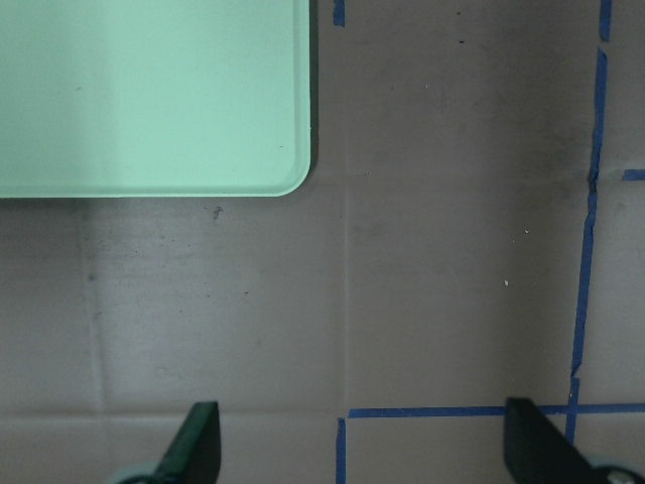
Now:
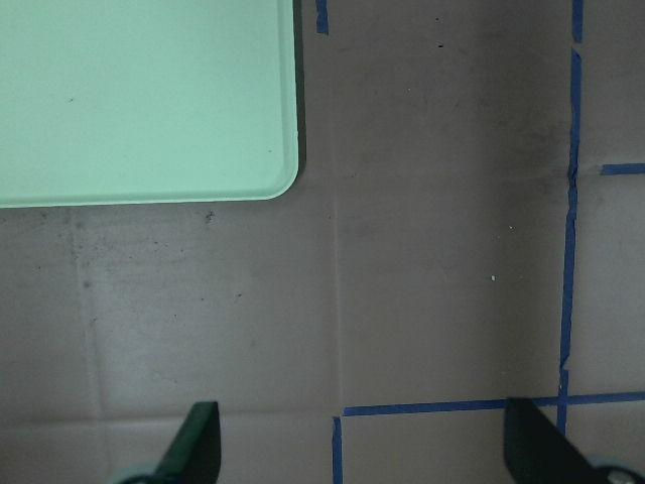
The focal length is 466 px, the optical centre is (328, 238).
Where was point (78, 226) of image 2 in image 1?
[84, 218]
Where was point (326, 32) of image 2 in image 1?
[342, 25]
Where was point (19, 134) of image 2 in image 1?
[25, 123]
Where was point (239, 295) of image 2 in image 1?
[246, 293]
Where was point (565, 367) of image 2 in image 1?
[577, 376]
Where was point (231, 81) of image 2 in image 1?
[243, 73]
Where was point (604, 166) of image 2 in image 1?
[626, 171]
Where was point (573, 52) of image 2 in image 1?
[600, 52]
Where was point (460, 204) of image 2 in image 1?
[475, 206]
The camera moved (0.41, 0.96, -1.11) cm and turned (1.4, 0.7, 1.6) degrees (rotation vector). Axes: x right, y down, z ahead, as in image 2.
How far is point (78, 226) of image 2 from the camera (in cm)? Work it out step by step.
Match in image 1: (84, 218)
Lens distortion: small
Corrected for the turn = (84, 218) rotated by (-1.4, -0.7, -1.6) degrees = (77, 236)
Disparity in y = 236 − 226 = 10 px
Pixels from centre = 236 − 238 = -2 px
Depth = (focal length × move down − pixels from centre × move ahead) / disparity = (466 × 0.96 − (-2) × (-1.11)) / 10 = (447.36 − 2.22) / 10 = 445.14 / 10 = 44.5 cm
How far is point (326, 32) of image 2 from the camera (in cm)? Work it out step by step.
Match in image 1: (342, 25)
Lens distortion: small
Corrected for the turn = (342, 25) rotated by (-1.4, -0.7, -1.6) degrees = (330, 38)
Disparity in y = 38 − 32 = 6 px, too small to triangulate
Estimated depth ≈ 42.7 cm
